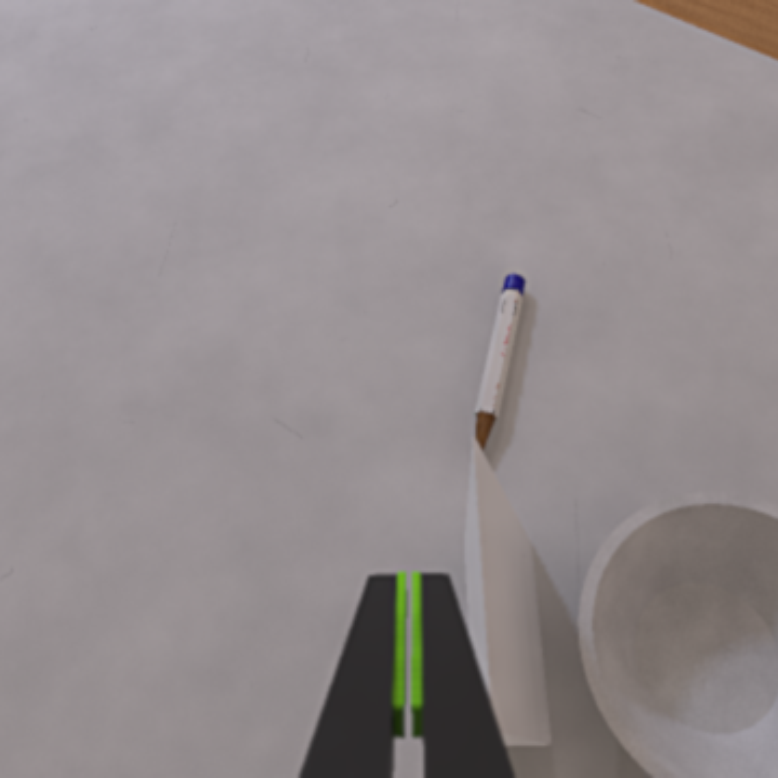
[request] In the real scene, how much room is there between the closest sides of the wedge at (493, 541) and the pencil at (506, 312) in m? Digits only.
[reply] 0.03
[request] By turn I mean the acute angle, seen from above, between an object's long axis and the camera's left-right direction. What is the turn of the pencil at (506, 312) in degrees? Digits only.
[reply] 76
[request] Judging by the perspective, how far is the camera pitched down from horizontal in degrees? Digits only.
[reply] 61
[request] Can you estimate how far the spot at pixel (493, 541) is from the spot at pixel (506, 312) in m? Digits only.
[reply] 0.16
